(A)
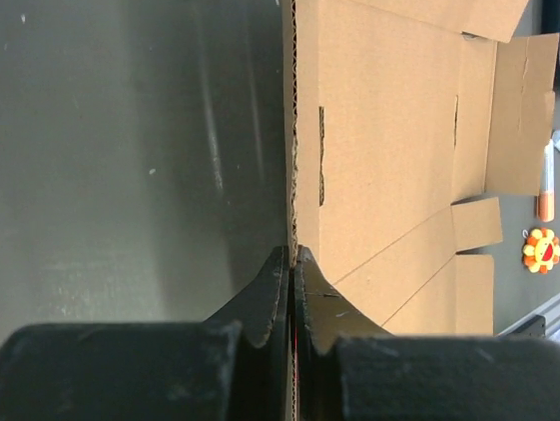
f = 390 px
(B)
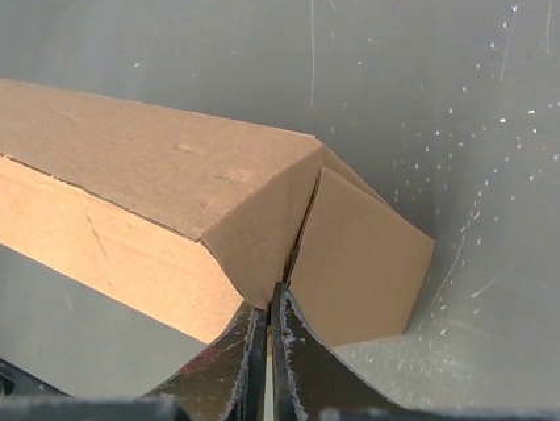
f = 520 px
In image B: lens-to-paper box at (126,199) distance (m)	0.143
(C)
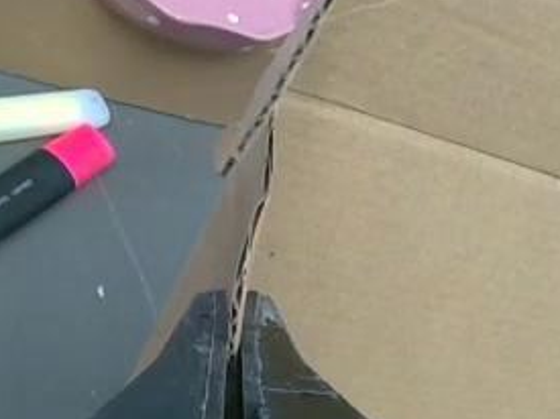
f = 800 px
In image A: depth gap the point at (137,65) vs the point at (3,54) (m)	0.037
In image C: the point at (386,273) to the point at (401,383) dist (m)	0.037
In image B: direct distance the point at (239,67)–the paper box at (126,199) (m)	0.272
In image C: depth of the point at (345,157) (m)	0.176
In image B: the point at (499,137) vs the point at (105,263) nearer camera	point at (105,263)
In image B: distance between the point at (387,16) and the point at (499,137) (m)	0.113
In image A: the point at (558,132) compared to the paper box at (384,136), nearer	paper box at (384,136)
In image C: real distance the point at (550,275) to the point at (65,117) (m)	0.274
